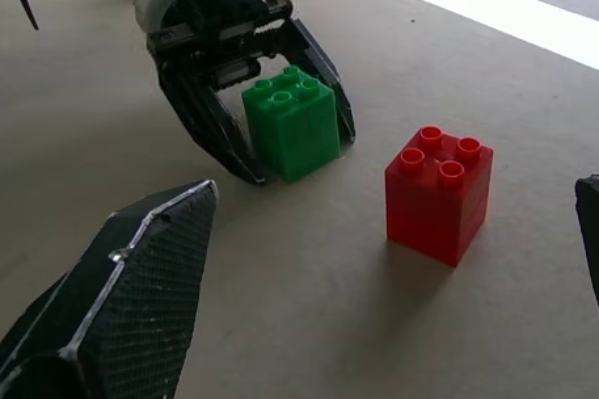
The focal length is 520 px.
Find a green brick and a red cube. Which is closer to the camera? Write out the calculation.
Green brick: at (291, 112), depth ≈ 22.2 cm
Red cube: at (441, 173), depth ≈ 18.0 cm
Comparison: 18.0 < 22.2
Closer: red cube
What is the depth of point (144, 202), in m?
0.082
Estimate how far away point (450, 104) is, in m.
0.276
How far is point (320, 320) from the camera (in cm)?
17.8
